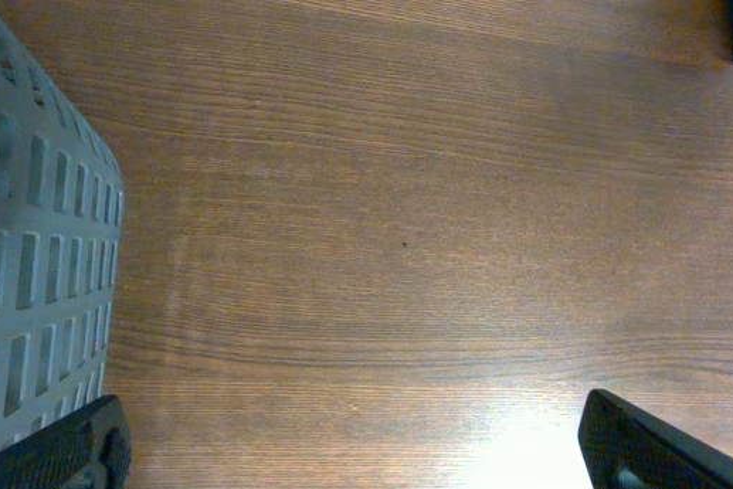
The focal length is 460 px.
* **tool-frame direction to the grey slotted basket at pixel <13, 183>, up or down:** Up
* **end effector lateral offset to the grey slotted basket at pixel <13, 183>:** Left: 11.2 centimetres
